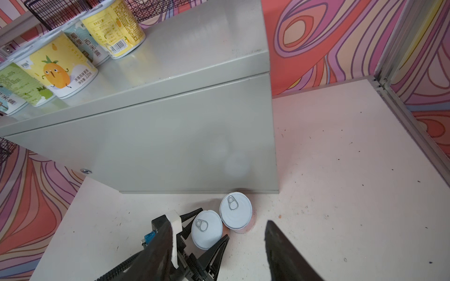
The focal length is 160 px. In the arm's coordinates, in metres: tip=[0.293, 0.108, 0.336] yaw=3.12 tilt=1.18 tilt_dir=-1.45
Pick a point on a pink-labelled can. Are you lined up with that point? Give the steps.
Pink-labelled can: at (238, 213)
Going straight down, the gripper lands at: (265, 263)
Offset right in the image: about -0.037 m
Offset up in the image: about 0.083 m
Image right, in the arm's axes = (cos(yaw), sin(yaw)) = (cos(3.12), sin(3.12)) = (-1.000, 0.022)
Image up, in the arm's axes = (-sin(yaw), cos(yaw)) = (-0.022, -1.000)
Move = offset right * image right + offset up * image up = -0.037 * (-1.000, 0.022) + 0.083 * (-0.022, -1.000) = (0.035, -0.084) m
New position = tip + move = (0.293, 0.108) + (0.035, -0.084) = (0.328, 0.024) m
Distance to move = sqrt(0.035^2 + (-0.084)^2) = 0.091 m
Lined up (within 0.02 m)? 0.091 >= 0.02, so no
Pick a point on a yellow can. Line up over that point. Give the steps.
Yellow can: at (110, 21)
Going straight down, the gripper lands at: (265, 263)
Offset right in the image: about -0.142 m
Offset up in the image: about 0.268 m
Image right, in the arm's axes = (cos(yaw), sin(yaw)) = (cos(3.12), sin(3.12)) = (-1.000, 0.022)
Image up, in the arm's axes = (-sin(yaw), cos(yaw)) = (-0.022, -1.000)
Move = offset right * image right + offset up * image up = -0.142 * (-1.000, 0.022) + 0.268 * (-0.022, -1.000) = (0.136, -0.271) m
New position = tip + move = (0.293, 0.108) + (0.136, -0.271) = (0.429, -0.163) m
Distance to move = sqrt(0.136^2 + (-0.271)^2) = 0.303 m
Lined up already (within 0.02 m)? 0.303 >= 0.02, so no
